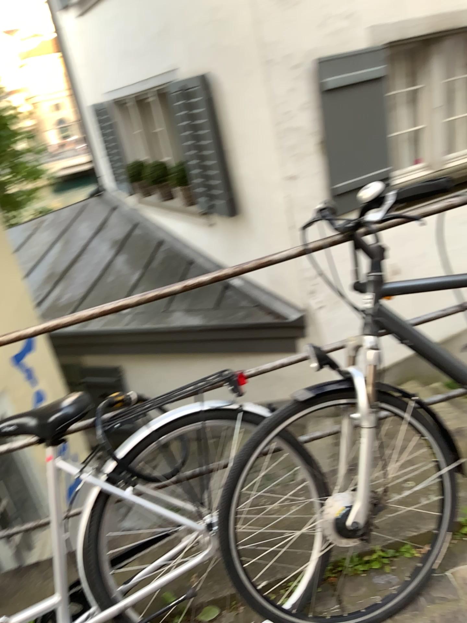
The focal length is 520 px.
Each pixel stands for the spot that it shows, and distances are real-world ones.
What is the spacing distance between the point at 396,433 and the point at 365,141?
3.08 m

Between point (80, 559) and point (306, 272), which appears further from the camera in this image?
point (306, 272)

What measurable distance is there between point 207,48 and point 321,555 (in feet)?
13.5

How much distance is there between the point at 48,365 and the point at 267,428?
2841mm

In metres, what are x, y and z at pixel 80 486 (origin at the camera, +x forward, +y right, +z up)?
(1.39, -0.41, -0.47)

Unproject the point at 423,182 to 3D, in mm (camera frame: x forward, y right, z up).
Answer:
(1075, 390, 262)

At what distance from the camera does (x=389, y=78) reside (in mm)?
4312

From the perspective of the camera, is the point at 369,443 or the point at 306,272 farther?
the point at 306,272

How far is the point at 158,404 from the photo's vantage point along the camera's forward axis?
4.68 ft

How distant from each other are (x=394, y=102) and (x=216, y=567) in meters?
4.02

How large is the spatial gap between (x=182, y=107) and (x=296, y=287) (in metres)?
2.01

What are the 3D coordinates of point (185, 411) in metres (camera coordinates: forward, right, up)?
(1.44, -0.14, -0.28)

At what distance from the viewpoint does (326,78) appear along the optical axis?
3955 mm

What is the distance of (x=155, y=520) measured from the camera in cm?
142

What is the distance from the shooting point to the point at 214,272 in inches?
55.9

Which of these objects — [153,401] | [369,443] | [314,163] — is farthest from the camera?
[314,163]

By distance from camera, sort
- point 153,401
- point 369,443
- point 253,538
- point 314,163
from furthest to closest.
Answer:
point 314,163
point 253,538
point 153,401
point 369,443

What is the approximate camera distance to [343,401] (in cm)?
139

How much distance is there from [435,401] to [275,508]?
1.96 feet

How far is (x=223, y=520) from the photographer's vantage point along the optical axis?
1.35 meters

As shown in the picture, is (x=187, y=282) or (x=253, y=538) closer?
(x=187, y=282)

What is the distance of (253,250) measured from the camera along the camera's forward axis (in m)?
4.95

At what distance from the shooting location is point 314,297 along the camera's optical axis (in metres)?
4.46
